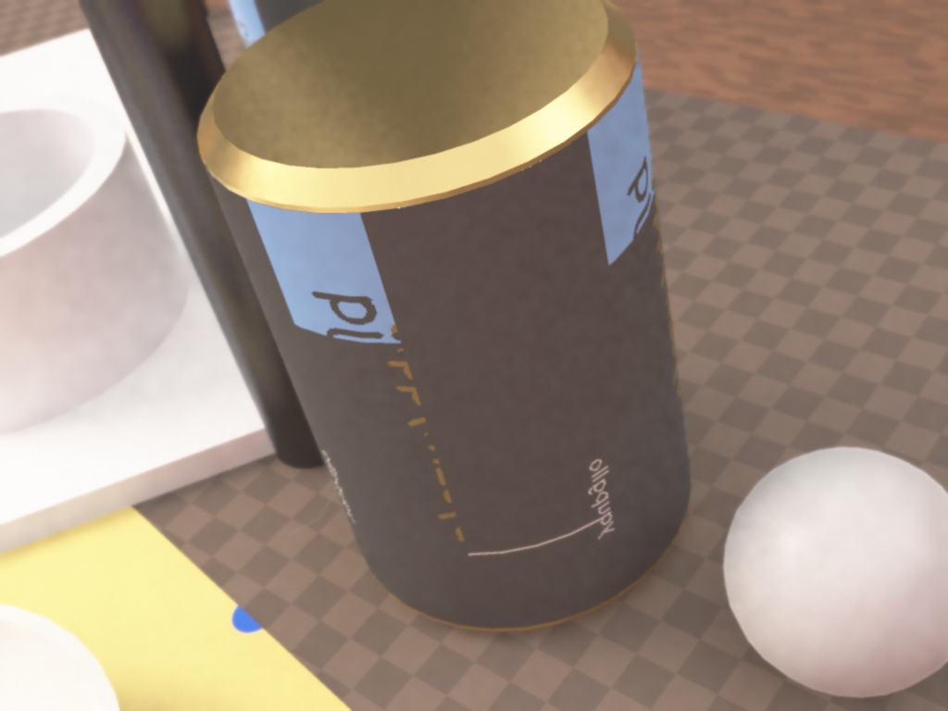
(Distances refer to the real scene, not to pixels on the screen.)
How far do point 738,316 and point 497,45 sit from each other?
130 mm

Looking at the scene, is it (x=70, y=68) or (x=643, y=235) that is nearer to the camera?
(x=643, y=235)

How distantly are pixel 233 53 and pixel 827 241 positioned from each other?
0.870 ft

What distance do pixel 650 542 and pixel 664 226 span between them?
0.403 feet

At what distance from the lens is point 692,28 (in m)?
2.006

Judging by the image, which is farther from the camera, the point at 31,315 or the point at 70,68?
the point at 70,68

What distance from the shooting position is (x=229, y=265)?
249mm

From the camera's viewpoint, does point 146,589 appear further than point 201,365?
No

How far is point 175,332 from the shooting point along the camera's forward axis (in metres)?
0.327

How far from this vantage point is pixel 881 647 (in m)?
0.191

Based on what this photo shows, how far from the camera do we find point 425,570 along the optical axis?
23.1 cm

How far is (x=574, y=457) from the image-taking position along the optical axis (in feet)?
0.690

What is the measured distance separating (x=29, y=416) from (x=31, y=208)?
8.4cm

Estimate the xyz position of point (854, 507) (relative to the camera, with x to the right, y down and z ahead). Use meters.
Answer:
(0.061, 0.025, 0.194)

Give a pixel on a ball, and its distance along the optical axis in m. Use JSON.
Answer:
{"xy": [843, 571], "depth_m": 0.191}

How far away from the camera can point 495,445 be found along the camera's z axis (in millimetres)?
204

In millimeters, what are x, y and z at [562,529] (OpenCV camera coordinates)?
(16, 32, 220)

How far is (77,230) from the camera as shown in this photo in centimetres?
29.2
